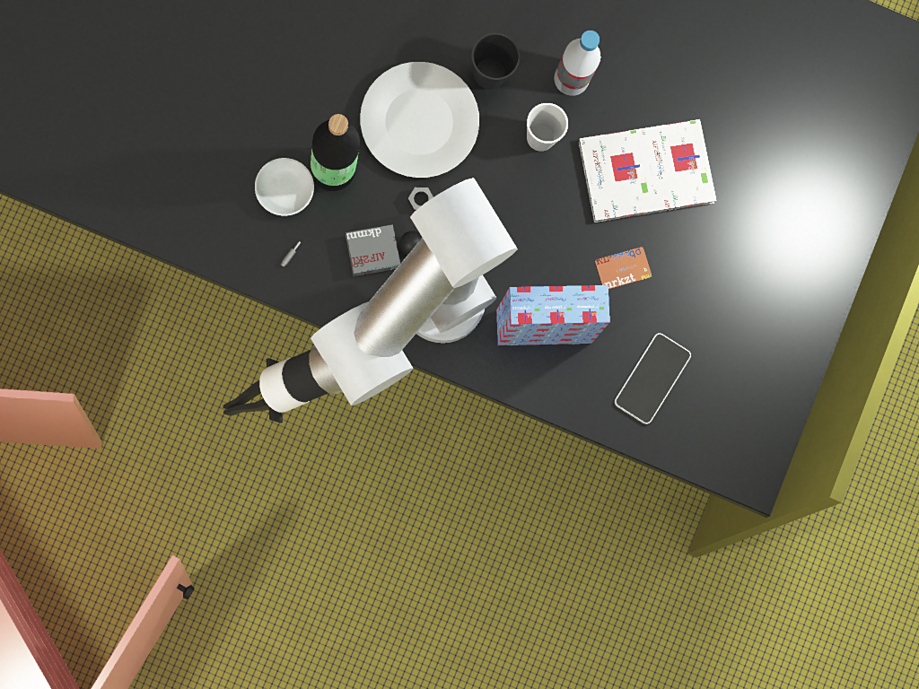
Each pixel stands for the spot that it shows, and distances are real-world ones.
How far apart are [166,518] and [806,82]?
1506 millimetres

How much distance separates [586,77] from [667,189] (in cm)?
24.0

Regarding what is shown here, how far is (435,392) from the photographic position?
180.21 inches

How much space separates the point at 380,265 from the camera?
3.827 meters

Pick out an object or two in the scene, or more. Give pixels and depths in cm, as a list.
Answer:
- bowl [284,187]: 385.8 cm
- box [552,315]: 364.9 cm

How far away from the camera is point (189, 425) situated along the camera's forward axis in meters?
4.526

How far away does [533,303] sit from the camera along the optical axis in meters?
3.650

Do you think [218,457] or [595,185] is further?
[218,457]

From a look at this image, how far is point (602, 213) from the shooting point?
152.81 inches

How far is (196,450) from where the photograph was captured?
451.9 centimetres

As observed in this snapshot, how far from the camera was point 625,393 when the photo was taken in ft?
12.617

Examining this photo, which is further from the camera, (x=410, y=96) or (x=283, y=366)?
(x=410, y=96)

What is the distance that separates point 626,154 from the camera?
3901 millimetres

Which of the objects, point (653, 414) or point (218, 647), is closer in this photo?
point (653, 414)

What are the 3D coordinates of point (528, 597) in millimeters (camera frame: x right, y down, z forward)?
(135, 496, 4527)

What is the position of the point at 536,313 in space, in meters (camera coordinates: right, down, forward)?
(0.121, -0.049, 3.647)

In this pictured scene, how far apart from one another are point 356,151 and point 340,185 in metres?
0.157

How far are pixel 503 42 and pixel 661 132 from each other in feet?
1.027
